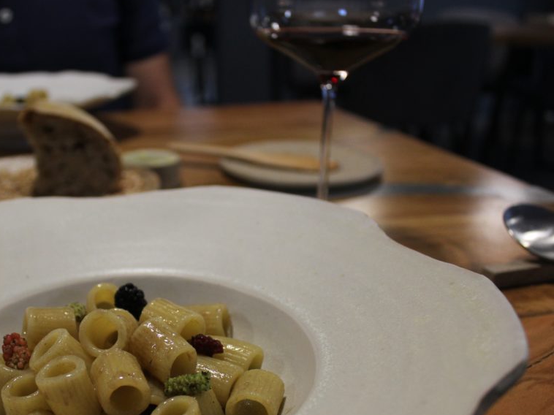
Determine the physical width of the slice of bread at (71, 150). Give it in centimetres. Approx. 7.2 centimeters
What's the depth of the slice of bread at (71, 150) in this frame in centimetres? Approx. 62.2 centimeters
